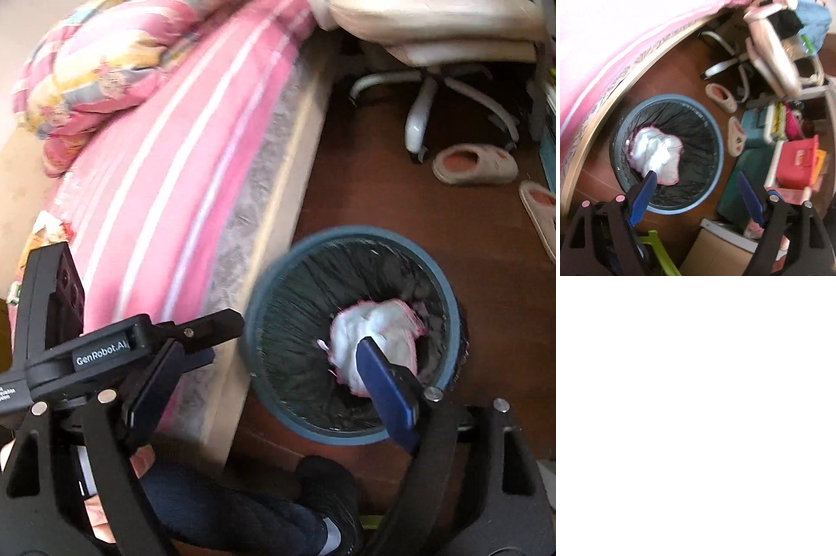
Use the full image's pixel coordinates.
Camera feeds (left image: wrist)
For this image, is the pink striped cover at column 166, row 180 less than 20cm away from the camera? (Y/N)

N.

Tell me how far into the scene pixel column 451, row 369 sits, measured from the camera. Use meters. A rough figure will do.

0.23m.

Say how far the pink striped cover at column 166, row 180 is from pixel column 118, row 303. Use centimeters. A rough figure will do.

18cm.

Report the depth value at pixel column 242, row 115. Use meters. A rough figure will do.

0.39m.

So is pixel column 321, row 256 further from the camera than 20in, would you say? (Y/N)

N.

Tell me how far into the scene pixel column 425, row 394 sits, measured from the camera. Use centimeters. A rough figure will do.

7cm.

